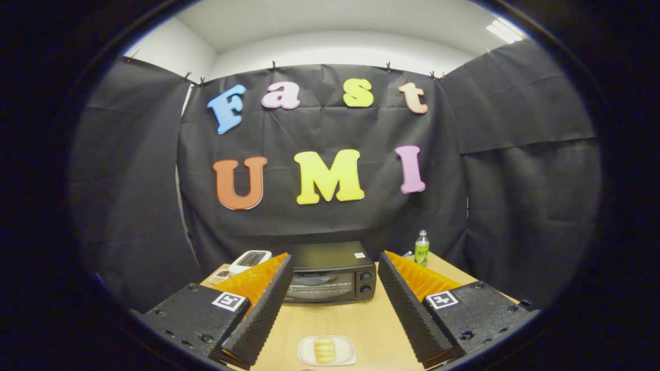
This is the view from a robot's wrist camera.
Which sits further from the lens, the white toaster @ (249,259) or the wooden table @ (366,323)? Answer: white toaster
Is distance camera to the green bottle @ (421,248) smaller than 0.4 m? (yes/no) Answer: no
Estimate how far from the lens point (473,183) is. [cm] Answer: 90
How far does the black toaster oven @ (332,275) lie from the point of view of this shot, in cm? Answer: 47
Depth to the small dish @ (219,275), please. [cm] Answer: 63
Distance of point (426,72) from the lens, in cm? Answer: 109
